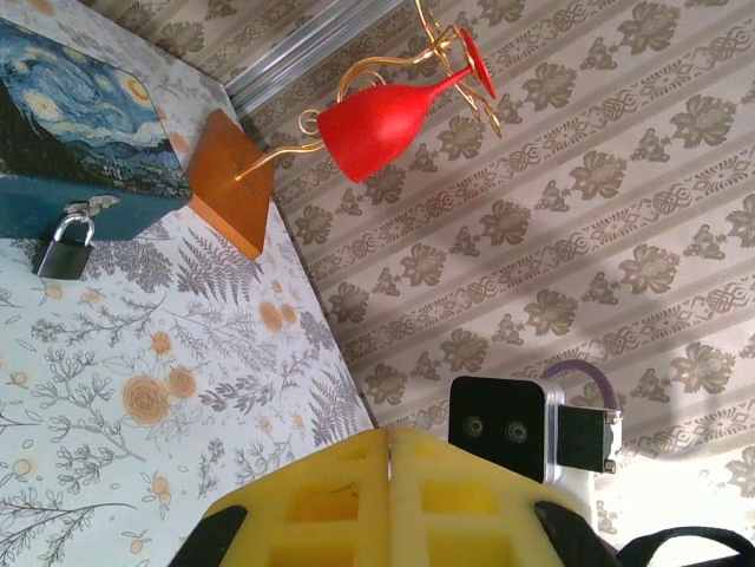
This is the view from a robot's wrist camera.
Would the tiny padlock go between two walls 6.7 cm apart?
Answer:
Yep.
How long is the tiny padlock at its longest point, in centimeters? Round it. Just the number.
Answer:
5
